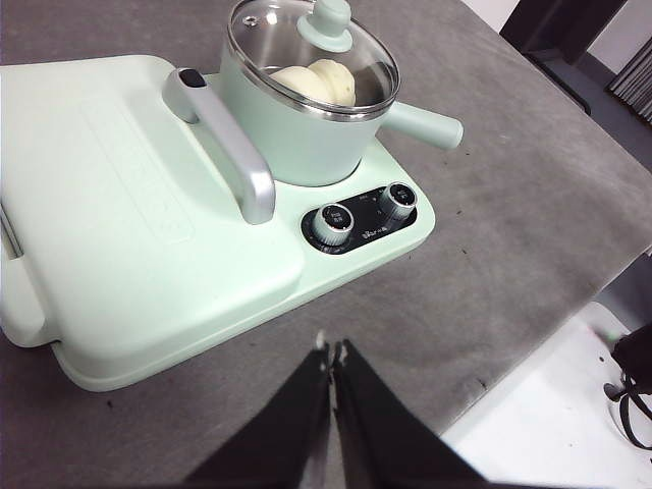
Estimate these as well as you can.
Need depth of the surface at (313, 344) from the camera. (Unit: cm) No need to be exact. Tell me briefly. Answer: The surface at (313, 344) sits 40 cm from the camera.
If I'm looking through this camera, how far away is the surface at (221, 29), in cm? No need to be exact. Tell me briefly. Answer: Looking through the camera, the surface at (221, 29) is about 63 cm away.
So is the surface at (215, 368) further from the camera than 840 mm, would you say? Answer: nope
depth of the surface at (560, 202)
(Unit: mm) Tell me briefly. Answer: The distance between the lens and the surface at (560, 202) is 674 mm.
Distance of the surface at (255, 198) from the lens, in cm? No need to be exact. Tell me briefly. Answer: The estimated depth of the surface at (255, 198) from the camera is 32 cm.
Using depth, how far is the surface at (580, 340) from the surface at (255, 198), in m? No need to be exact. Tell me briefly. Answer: Measured point to point, the surface at (580, 340) and the surface at (255, 198) are 0.41 m apart.
